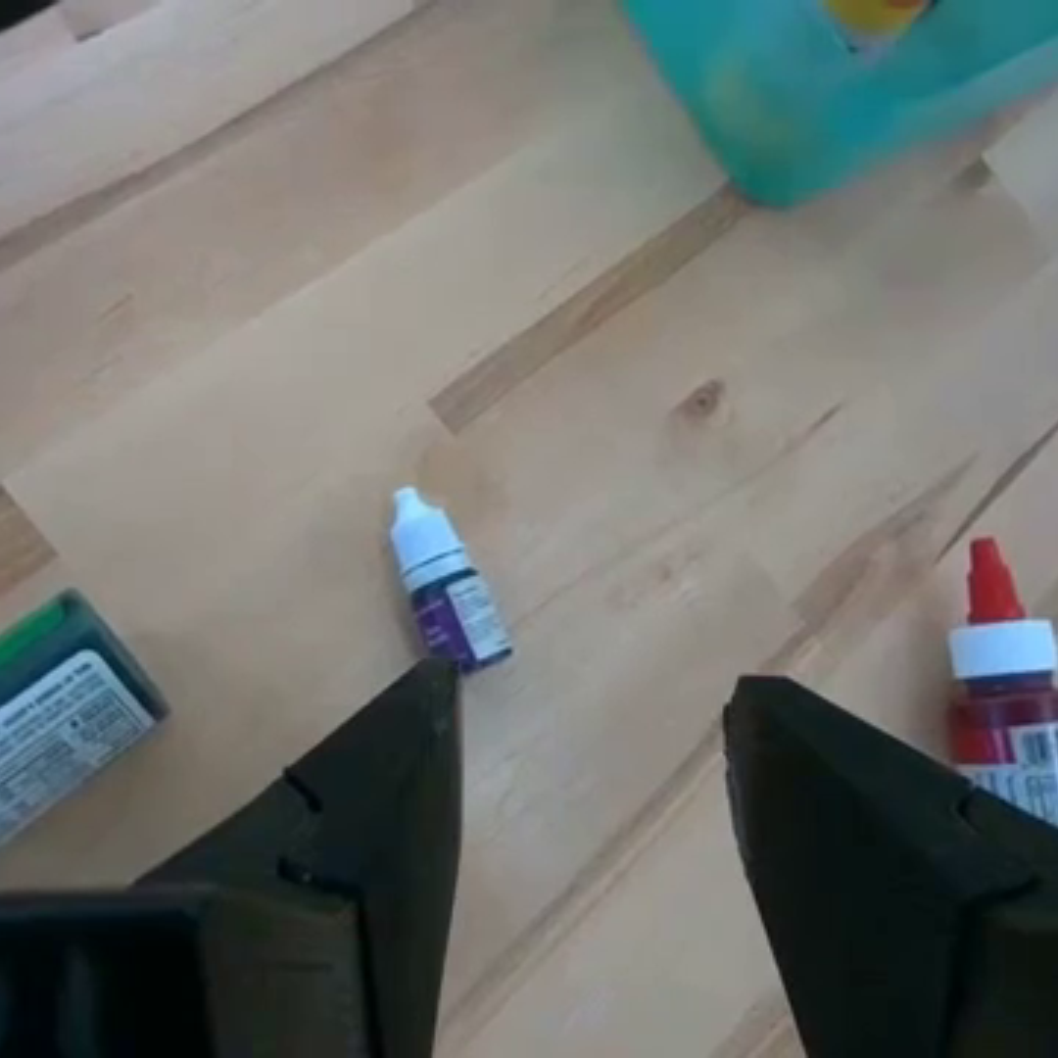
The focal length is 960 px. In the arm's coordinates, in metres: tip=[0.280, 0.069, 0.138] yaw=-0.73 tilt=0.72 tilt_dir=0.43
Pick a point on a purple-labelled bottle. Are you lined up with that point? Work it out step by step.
Purple-labelled bottle: at (445, 586)
Spot straight below the gripper: (388, 779)
Offset right in the image ≈ 0.008 m
Offset up in the image ≈ 0.043 m
Image right, in the arm's axes = (cos(yaw), sin(yaw)) = (cos(-0.73), sin(-0.73)) = (0.745, -0.667)
Image up, in the arm's axes = (-sin(yaw), cos(yaw)) = (0.667, 0.745)
Move = offset right × image right + offset up × image up = 0.008 × (0.745, -0.667) + 0.043 × (0.667, 0.745) = (0.035, 0.027) m
New position = tip + move = (0.280, 0.069) + (0.035, 0.027) = (0.315, 0.096) m
Length of the move = √(0.035² + 0.027²) = 0.044 m
Lined up (within 0.02 m)? 0.044 ≥ 0.02, so no
